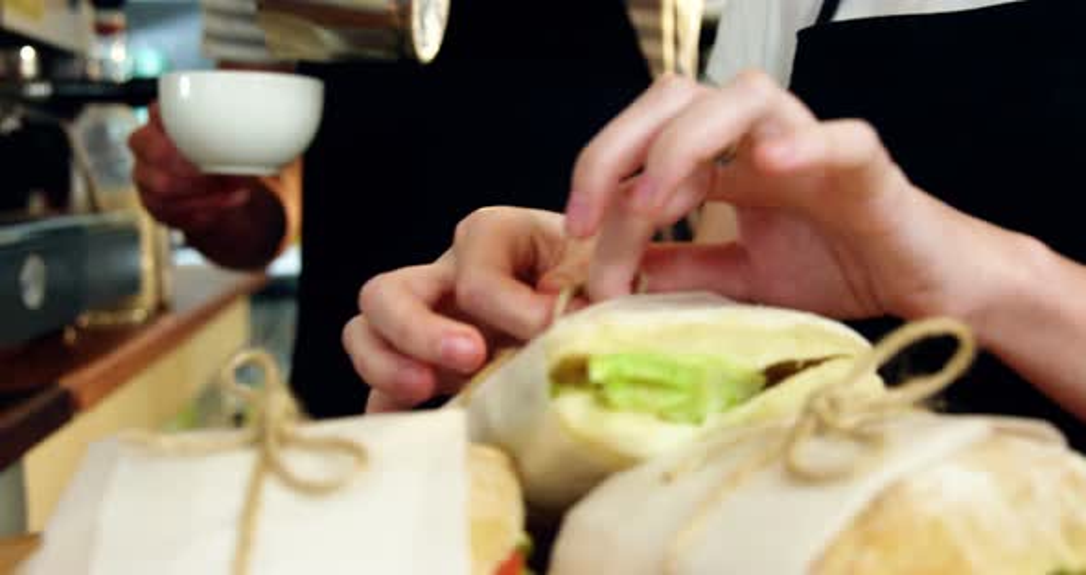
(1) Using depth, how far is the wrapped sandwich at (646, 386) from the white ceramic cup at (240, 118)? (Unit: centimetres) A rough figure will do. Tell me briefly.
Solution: It comes to 37 cm.
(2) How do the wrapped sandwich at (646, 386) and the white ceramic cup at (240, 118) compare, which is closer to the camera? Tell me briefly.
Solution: The wrapped sandwich is nearer the lens.
